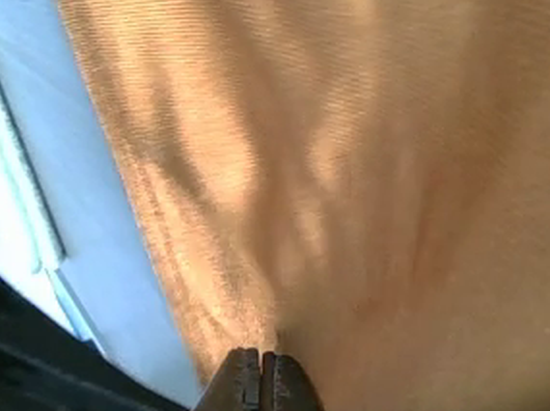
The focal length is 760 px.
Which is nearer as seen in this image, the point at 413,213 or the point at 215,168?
the point at 413,213

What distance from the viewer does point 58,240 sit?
522mm

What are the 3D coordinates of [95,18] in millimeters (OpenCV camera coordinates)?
(-32, -33, 140)

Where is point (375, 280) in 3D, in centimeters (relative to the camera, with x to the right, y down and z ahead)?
(1.4, 1.0, 10.2)

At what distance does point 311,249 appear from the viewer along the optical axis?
0.383ft

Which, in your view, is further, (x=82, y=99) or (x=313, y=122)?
(x=82, y=99)

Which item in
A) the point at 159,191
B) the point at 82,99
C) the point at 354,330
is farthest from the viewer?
the point at 82,99

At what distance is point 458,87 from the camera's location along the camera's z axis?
7.3 cm

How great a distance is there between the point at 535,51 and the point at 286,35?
0.041 m

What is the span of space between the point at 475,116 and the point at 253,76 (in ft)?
0.145

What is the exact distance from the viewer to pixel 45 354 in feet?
0.579

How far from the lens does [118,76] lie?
0.144m

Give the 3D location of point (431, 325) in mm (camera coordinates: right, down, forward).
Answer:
(18, 14, 88)

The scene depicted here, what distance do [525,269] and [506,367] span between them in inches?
0.43

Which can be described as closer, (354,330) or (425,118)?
(425,118)

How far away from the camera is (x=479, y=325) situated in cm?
7.8

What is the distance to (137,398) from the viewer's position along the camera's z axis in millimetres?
177

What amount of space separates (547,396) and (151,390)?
12.6cm

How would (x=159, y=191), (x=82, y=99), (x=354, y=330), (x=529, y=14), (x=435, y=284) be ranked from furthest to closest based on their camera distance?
(x=82, y=99)
(x=159, y=191)
(x=354, y=330)
(x=435, y=284)
(x=529, y=14)

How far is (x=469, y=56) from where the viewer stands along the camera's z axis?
70mm

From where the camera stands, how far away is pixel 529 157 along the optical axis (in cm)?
6.7

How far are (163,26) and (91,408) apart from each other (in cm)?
9.5
